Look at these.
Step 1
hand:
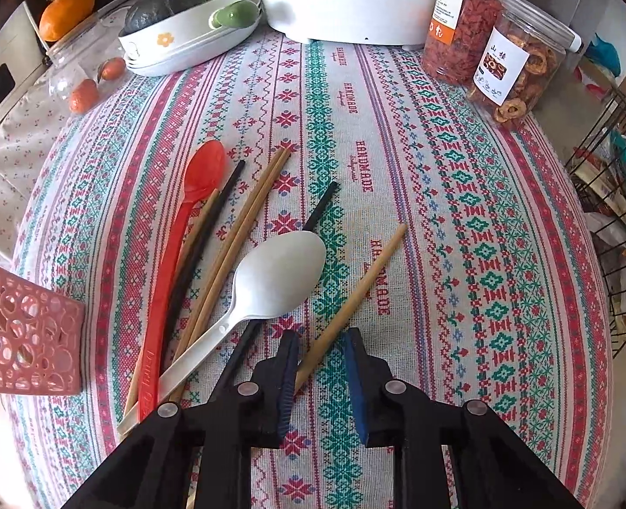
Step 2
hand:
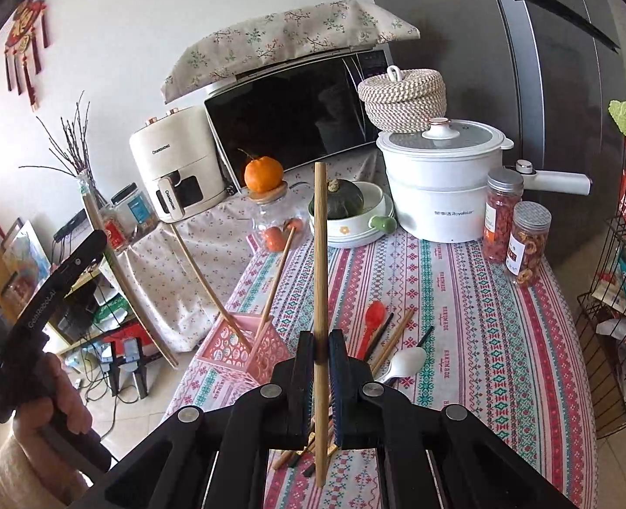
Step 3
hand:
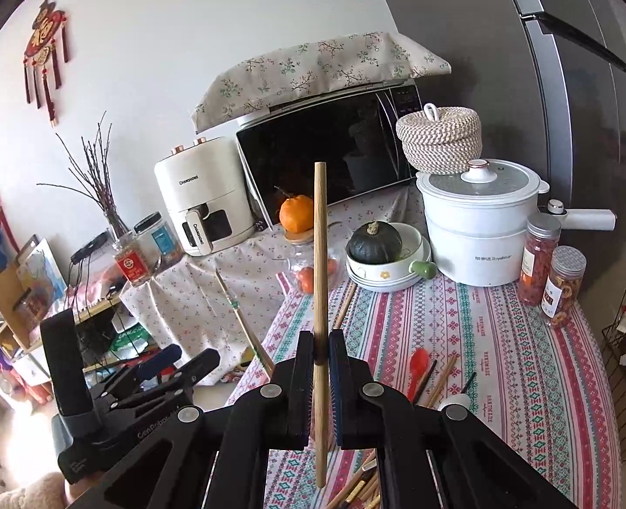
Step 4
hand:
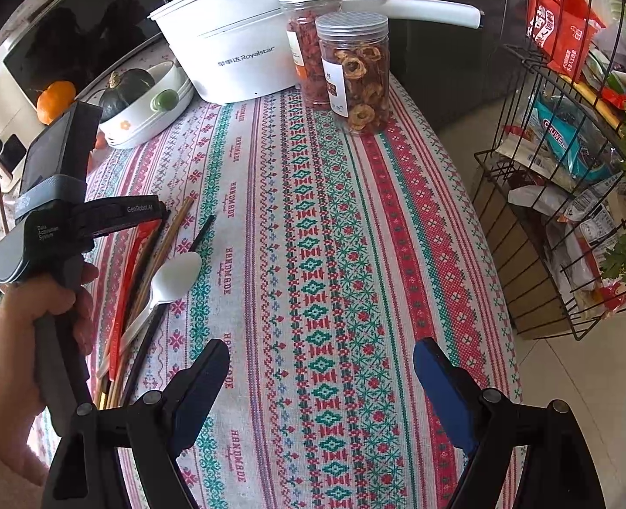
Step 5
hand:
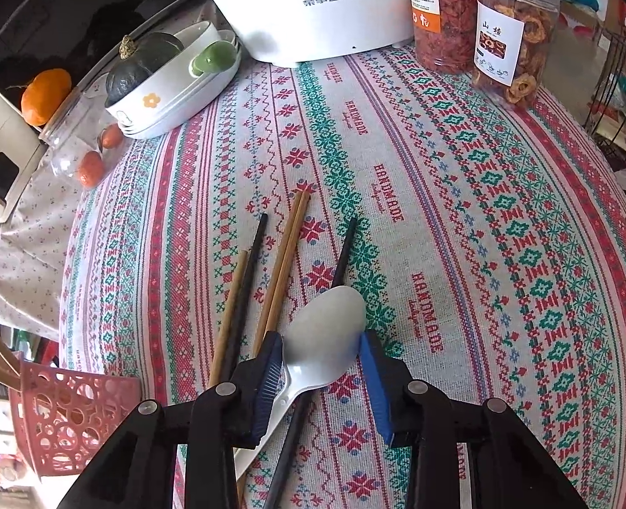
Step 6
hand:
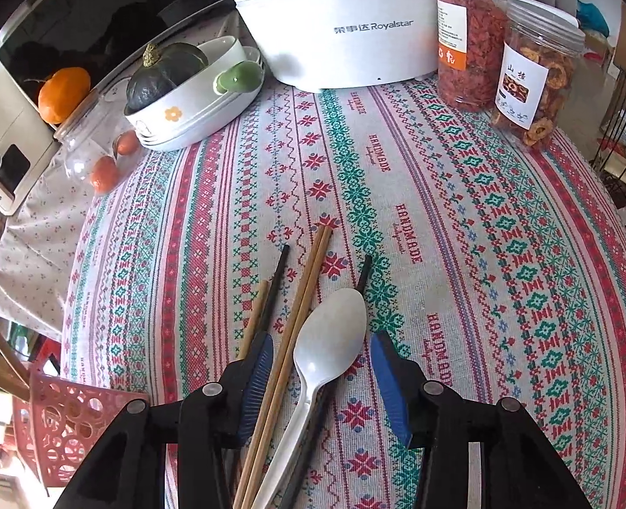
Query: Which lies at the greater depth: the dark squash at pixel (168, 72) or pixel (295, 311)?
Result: The dark squash at pixel (168, 72).
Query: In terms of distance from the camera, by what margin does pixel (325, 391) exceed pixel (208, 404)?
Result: Approx. 5.9 cm.
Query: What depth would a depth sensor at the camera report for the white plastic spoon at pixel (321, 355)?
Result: Approx. 12.0 cm.
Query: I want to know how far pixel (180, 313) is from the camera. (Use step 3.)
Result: Approx. 71.3 cm.
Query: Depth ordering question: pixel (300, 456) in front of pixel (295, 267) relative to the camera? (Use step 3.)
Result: Yep.
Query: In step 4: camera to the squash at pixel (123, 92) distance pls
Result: Approx. 25.5 cm.
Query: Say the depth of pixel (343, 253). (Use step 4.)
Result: Approx. 19.2 cm.
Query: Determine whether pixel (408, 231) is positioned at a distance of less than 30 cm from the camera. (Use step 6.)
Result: Yep.
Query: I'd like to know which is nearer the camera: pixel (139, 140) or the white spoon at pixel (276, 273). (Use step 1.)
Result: The white spoon at pixel (276, 273).
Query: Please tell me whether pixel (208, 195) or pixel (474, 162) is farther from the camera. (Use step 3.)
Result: Pixel (208, 195).
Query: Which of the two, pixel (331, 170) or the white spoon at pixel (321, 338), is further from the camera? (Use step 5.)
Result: Pixel (331, 170).
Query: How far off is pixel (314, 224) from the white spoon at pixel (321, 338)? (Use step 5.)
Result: Approx. 6.8 cm.
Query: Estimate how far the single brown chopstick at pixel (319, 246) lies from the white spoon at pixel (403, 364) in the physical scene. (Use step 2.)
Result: Approx. 21.8 cm.
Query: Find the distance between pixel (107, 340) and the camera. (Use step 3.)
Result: Approx. 78.7 cm.
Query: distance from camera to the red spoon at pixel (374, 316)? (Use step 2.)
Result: Approx. 36.3 cm.
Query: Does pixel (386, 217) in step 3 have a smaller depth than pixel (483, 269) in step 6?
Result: Nope.
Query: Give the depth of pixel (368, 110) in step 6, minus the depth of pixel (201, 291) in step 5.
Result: 4.9 cm.
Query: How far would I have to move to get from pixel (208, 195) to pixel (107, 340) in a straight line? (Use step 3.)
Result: Approx. 74.0 cm.
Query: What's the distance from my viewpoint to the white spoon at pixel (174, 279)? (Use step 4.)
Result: Approx. 19.8 cm.
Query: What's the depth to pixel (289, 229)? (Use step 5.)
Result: Approx. 15.2 cm.
